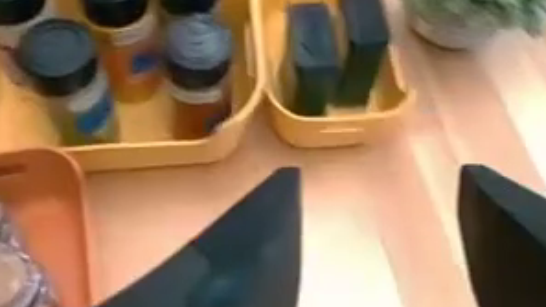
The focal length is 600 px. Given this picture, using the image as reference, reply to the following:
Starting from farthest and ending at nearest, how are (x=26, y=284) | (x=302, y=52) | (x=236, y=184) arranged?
(x=236, y=184)
(x=302, y=52)
(x=26, y=284)

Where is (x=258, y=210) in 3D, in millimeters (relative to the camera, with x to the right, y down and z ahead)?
(-2, 8, 87)

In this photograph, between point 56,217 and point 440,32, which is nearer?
point 56,217

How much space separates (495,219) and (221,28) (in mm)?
315

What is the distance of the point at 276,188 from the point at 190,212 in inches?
13.75

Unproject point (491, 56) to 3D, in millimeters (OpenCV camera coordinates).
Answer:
(197, -87, 524)

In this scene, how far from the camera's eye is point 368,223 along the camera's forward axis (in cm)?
44.2

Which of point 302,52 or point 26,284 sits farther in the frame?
point 302,52

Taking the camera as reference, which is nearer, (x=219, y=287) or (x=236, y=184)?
(x=219, y=287)

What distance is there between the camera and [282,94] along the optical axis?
463 mm

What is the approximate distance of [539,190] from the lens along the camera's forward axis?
46.2cm

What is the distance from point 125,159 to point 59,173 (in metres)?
0.042

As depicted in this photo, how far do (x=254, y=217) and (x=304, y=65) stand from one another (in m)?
0.323

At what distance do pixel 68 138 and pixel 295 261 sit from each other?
1.141 feet

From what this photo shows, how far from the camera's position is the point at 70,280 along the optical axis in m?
0.406

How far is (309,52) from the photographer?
406mm

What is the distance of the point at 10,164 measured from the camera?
388 mm

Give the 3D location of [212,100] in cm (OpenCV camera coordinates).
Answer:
(-3.8, -3.5, 39.1)

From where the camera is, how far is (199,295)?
0.215 feet

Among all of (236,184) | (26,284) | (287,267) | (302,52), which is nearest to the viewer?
(287,267)

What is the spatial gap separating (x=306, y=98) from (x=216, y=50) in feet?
0.267

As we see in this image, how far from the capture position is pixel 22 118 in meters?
0.456

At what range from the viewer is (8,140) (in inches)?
17.61
